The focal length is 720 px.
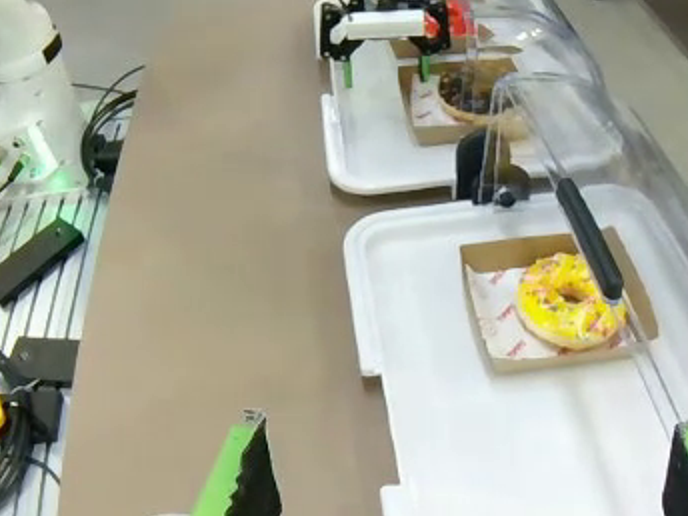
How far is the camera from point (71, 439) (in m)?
0.568

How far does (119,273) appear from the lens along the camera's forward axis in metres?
0.699

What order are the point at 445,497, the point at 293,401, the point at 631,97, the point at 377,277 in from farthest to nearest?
1. the point at 631,97
2. the point at 377,277
3. the point at 293,401
4. the point at 445,497

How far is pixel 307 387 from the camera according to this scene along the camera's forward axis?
0.585m

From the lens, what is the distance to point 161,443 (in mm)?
558

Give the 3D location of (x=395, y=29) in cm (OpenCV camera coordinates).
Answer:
(4.6, -22.0, 67.5)

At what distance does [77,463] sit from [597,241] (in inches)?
17.00

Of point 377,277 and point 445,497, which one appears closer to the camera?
point 445,497

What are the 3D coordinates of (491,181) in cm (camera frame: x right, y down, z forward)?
(13.3, -7.0, 64.9)

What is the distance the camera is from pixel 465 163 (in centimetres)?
67.4

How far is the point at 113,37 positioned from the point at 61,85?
208.5cm

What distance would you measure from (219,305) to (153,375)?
90 millimetres

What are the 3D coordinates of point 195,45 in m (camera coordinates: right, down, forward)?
(-0.221, -0.306, 1.014)

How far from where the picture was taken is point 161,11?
3006 millimetres

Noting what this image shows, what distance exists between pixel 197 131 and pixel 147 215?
0.149 m

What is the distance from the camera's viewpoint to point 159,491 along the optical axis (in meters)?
0.528

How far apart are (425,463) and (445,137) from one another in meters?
0.383

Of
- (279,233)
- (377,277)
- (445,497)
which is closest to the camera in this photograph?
(445,497)

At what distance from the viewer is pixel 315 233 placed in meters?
0.709

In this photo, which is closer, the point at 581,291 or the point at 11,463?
the point at 581,291

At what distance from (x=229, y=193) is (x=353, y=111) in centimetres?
18.5

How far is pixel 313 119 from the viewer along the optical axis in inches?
33.44

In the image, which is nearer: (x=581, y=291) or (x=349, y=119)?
(x=581, y=291)
